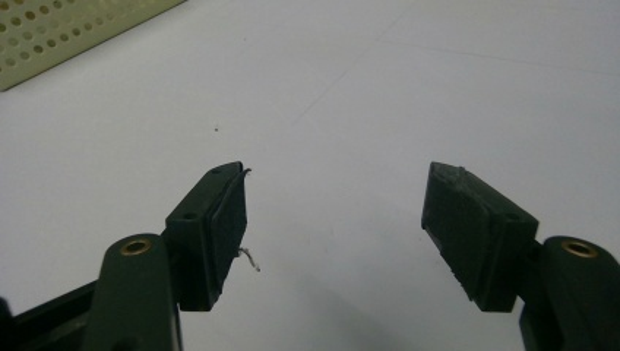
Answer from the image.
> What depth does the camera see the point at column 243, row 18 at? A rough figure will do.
~388 millimetres
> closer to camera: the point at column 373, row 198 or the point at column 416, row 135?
the point at column 373, row 198
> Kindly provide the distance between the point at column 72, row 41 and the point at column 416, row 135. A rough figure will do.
~406 millimetres
